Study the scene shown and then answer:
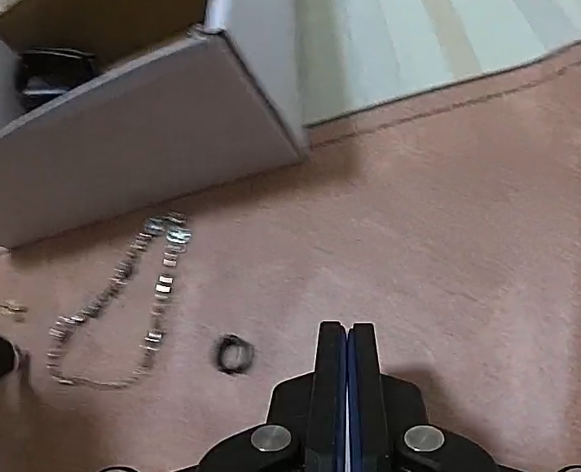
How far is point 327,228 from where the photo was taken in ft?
0.58

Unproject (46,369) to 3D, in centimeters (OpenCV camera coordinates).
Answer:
(-11.0, 6.0, 20.1)

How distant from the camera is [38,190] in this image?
0.645ft

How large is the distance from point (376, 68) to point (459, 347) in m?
0.12

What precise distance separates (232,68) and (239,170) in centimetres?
5.5

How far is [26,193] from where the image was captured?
0.20 m

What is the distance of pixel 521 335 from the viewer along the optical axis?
0.441ft

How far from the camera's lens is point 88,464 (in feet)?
0.57

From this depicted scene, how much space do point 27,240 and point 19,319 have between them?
0.138 ft

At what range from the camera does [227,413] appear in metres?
0.16

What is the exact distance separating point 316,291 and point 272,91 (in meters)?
0.07

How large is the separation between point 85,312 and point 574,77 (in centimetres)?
22.1

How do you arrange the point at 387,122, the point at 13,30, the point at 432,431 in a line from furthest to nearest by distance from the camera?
1. the point at 13,30
2. the point at 387,122
3. the point at 432,431

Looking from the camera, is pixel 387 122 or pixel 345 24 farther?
pixel 345 24

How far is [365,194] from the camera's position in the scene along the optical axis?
17.6 centimetres

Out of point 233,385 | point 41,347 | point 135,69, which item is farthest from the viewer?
point 41,347

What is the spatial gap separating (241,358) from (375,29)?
150 millimetres

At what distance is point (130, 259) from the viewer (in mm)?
206

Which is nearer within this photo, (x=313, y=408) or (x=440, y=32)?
(x=313, y=408)

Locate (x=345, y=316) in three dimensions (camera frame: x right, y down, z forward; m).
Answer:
(0.017, 0.026, 0.160)

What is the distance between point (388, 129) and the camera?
0.18 m

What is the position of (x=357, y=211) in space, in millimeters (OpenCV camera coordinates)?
(23, -8, 174)

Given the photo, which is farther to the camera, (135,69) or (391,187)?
(391,187)
